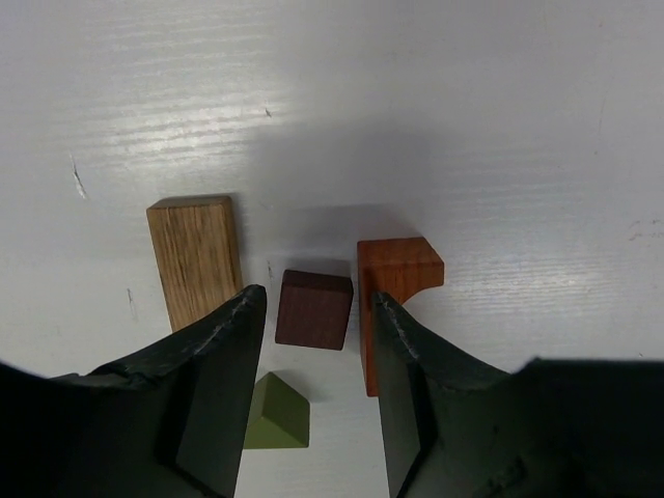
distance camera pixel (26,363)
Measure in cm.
approximately 19.1cm
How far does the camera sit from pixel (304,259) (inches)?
approximately 7.0in
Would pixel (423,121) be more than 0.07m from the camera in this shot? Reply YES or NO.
YES
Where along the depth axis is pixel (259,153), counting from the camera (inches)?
approximately 6.3in
